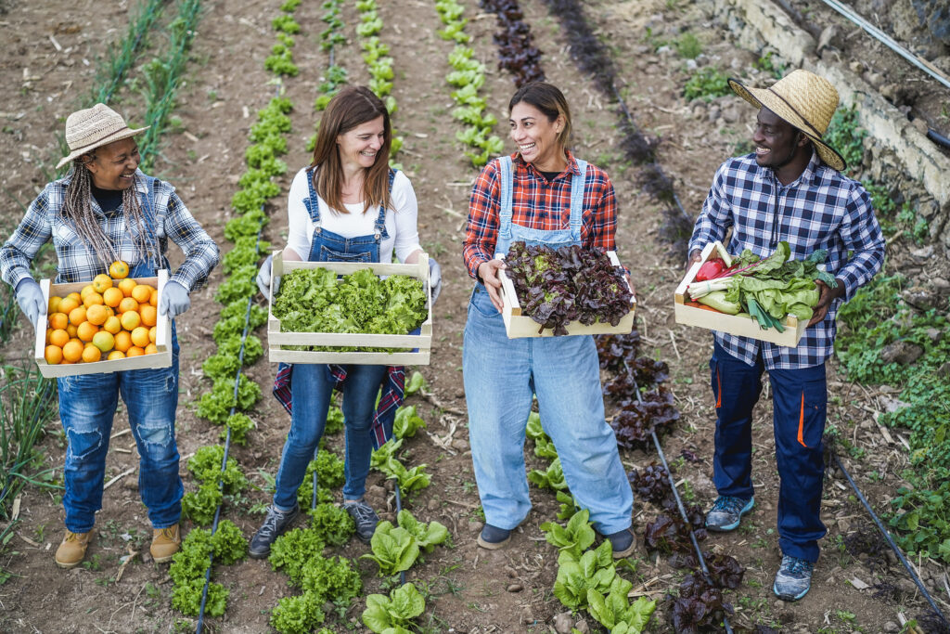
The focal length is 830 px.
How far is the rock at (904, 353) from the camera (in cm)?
544.9
